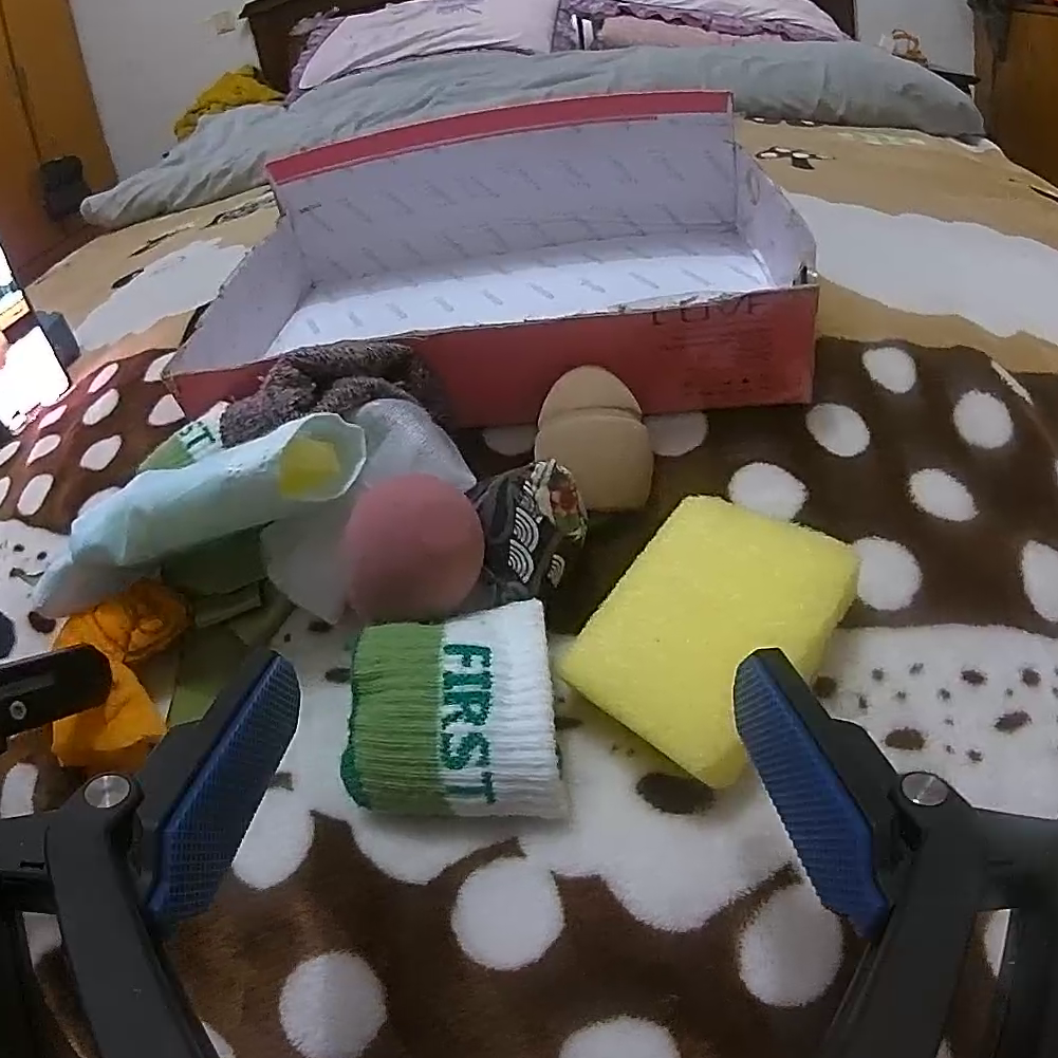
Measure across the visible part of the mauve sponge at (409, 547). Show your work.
Actual size ≈ 3.9 cm
Endpoints: (342, 551), (483, 543)
Apparent size = sqrt((483 - 342)^2 + (551 - 543)^2) = 141 px
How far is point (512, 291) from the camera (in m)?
0.33
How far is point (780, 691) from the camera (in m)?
0.09
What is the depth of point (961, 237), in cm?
37.4
